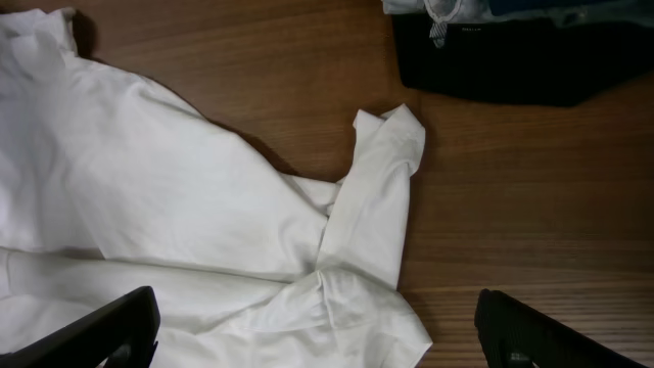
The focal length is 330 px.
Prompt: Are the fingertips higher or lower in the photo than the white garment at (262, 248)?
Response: lower

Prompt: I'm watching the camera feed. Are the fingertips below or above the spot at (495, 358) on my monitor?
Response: above

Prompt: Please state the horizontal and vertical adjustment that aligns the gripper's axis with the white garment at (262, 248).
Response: 6.2 centimeters to the left and 12.3 centimeters down

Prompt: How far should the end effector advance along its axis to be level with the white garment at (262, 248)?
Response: 19.7 centimeters

